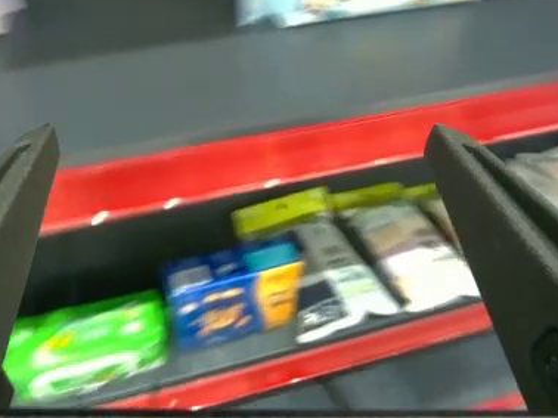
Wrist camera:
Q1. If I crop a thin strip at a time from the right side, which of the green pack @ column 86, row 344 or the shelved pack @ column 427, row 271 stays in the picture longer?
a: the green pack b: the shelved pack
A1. a

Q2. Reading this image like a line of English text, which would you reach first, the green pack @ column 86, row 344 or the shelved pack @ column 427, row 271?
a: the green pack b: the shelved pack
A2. a

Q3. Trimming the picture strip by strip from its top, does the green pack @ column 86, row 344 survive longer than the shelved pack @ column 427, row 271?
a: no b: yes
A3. b

